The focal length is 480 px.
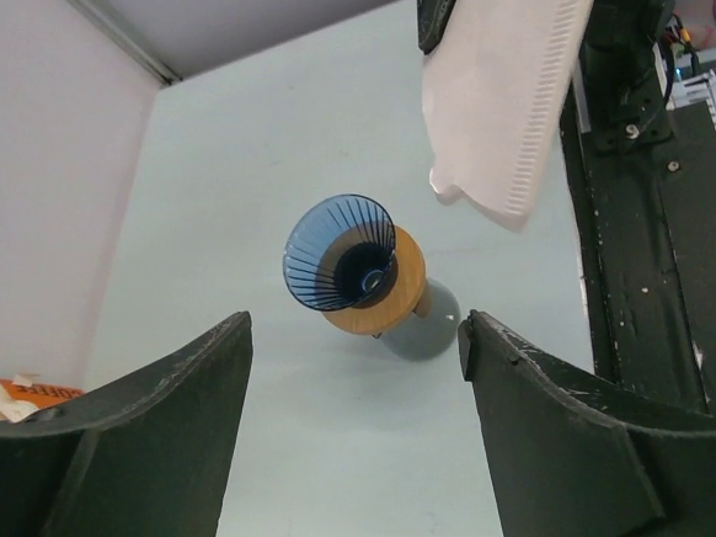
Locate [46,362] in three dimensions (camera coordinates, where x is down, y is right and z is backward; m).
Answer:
(0.136, -0.451, -0.696)

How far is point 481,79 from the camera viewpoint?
6.54 inches

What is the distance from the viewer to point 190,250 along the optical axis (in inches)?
28.66

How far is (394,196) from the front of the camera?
0.600 m

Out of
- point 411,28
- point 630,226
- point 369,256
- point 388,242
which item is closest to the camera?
point 388,242

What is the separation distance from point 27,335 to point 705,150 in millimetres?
858

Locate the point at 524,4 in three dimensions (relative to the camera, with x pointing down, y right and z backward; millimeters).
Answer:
(-81, 51, -146)

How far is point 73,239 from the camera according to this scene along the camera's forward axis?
2.487ft

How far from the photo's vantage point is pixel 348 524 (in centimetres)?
48.1

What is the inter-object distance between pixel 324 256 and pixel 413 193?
0.219 m

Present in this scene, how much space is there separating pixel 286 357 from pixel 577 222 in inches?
14.29

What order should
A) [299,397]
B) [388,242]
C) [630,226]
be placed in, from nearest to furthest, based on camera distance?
[388,242], [630,226], [299,397]

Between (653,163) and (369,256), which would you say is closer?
(369,256)

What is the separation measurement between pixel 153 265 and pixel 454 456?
0.539 meters

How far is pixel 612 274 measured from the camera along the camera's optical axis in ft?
1.490

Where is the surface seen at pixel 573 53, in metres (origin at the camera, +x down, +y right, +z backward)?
(-0.057, 0.057, -0.126)

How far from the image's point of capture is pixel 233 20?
0.854 metres

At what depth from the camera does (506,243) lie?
1.691 feet

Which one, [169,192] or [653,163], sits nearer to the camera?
[653,163]

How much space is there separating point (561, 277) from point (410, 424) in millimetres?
213

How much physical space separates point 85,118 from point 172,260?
301mm

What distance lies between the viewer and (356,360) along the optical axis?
54.2cm

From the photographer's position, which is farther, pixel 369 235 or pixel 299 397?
pixel 299 397
